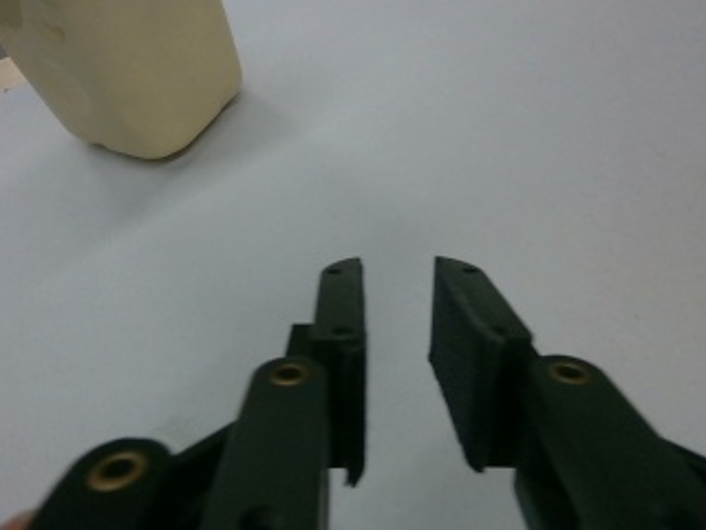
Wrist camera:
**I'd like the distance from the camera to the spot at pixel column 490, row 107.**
26.6 centimeters, roughly.

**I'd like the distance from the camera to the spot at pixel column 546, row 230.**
21.3 centimeters, roughly.

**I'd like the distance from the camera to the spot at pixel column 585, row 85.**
26.9 centimeters, roughly.

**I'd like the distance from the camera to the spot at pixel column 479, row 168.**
24.0 centimeters, roughly.

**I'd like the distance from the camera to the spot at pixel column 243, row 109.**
29.0 centimeters, roughly.

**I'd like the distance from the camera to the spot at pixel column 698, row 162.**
22.7 centimeters, roughly.

